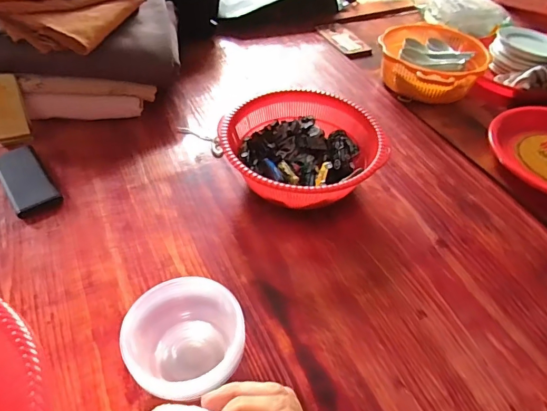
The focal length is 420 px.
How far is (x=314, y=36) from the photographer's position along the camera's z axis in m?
1.020

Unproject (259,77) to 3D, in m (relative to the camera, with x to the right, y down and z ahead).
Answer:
(-0.030, -0.276, 0.917)

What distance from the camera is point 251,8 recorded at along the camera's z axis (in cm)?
103.7

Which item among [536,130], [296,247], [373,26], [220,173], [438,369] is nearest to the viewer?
[438,369]

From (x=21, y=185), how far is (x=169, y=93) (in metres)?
0.305

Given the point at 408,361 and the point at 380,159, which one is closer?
the point at 408,361

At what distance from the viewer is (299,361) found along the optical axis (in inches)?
18.69

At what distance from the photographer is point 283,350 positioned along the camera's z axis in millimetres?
481

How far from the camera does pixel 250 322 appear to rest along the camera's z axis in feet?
1.655

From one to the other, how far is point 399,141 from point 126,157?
470mm

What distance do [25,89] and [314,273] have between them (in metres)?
0.563

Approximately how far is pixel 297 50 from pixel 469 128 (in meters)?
0.428

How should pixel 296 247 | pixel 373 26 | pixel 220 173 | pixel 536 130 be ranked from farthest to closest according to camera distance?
pixel 373 26, pixel 536 130, pixel 220 173, pixel 296 247

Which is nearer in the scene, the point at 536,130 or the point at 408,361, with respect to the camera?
the point at 408,361

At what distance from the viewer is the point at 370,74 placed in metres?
0.914

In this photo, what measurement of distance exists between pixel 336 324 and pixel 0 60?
0.670m

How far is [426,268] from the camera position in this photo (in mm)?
565

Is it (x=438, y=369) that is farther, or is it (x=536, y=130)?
(x=536, y=130)

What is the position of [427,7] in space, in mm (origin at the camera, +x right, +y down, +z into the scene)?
(402, -516, 1110)

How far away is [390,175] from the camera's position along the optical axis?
0.689 meters

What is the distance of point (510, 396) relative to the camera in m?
0.456

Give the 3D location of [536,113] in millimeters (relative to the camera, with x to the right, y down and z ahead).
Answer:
(454, -159, 730)

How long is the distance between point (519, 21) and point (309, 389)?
112.8 cm
